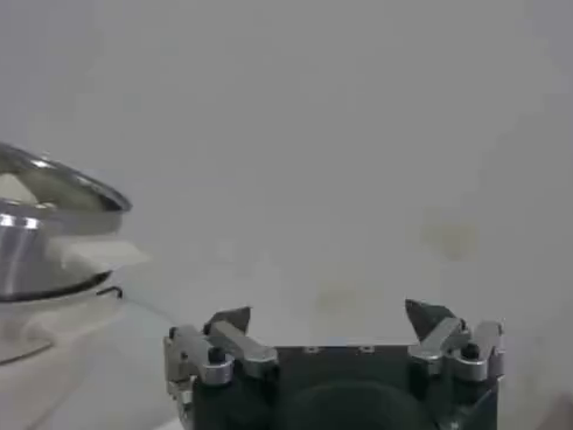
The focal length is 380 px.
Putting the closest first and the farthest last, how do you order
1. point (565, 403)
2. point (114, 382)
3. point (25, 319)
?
point (25, 319), point (114, 382), point (565, 403)

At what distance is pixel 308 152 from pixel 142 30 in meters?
0.374

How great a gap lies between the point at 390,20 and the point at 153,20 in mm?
415

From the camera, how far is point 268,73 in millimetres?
652

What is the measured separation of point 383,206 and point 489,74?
269mm

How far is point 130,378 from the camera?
495 millimetres

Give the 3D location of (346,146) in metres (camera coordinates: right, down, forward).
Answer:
(0.101, -0.114, 0.635)

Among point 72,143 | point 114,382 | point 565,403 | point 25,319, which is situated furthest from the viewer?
point 72,143

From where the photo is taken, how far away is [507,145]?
58.9 cm

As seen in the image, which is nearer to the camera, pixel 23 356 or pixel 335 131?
pixel 23 356

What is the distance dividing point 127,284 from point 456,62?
68.3 centimetres

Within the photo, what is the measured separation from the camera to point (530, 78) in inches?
22.68

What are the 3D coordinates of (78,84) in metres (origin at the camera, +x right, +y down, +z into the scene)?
(-0.379, -0.238, 0.721)

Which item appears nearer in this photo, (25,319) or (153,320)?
(25,319)

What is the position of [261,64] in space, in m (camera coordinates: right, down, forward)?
(-0.040, -0.255, 0.654)

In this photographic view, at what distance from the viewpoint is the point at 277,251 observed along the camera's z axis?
2.185 feet

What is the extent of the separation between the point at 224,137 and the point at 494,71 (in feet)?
1.509

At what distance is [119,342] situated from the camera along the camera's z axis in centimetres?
56.6

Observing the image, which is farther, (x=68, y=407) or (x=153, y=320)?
(x=153, y=320)

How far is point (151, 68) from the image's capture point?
2.303 feet

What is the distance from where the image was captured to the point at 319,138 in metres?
0.642

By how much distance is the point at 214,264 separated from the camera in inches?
27.01

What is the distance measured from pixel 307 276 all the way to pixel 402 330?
18.7cm
